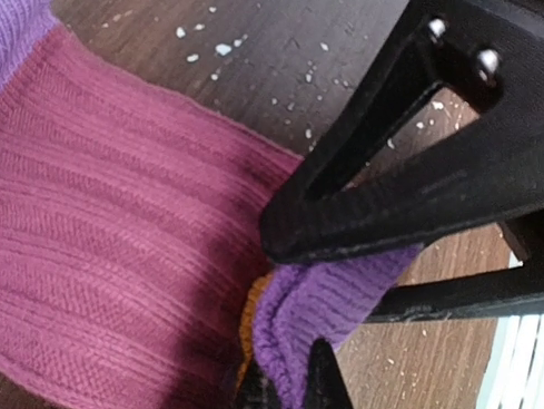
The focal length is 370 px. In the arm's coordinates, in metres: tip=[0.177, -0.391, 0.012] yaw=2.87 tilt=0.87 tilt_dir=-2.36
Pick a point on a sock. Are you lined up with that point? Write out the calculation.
Sock: at (308, 303)
Spot straight below the gripper: (291, 358)
Gap right in the image ≈ -0.005 m (measured parallel to the ground, though from here the point appears right of the landing spot)
Gap up in the image ≈ 0.016 m
Image right, in the arm's axes = (cos(yaw), sin(yaw)) = (cos(2.87), sin(2.87)) = (-0.963, 0.268)
Image up, in the arm's axes = (-sin(yaw), cos(yaw)) = (-0.268, -0.963)
Move = gap right * image right + gap up * image up = -0.005 * (-0.963, 0.268) + 0.016 * (-0.268, -0.963) = (0.001, -0.017) m
Target = tip + move = (0.177, -0.391) + (0.001, -0.017) = (0.178, -0.408) m
Distance to move = sqrt(0.001^2 + (-0.017)^2) = 0.017 m
Lined up (within 0.02 m)? 0.017 < 0.02, so yes
